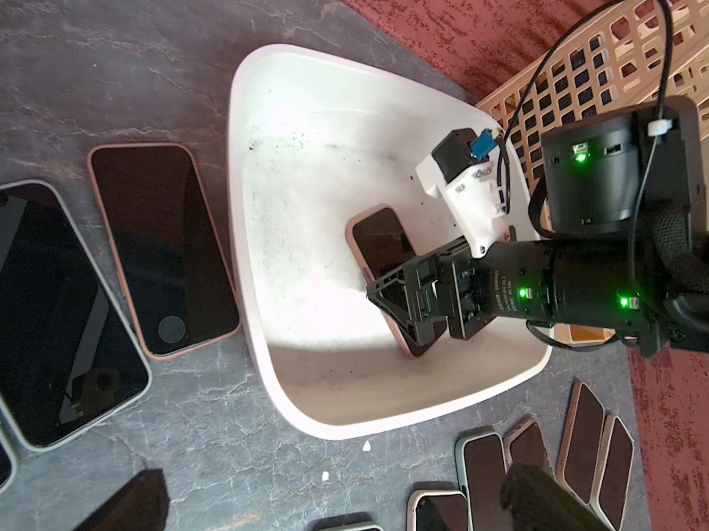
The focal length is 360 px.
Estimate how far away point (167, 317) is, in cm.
25.7
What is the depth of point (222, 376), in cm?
27.6
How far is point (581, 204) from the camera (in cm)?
21.0
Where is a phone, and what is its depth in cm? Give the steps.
Location: (148, 189)
Endpoints: (133, 144), (195, 347)
Apparent span = √((195 − 133)² + (347 − 144)²) = 212 px
Actual span ≈ 15.0 cm
Distance from the camera = focal length × actual span / apparent span = 360 × 15.0 / 212 = 25.5 cm
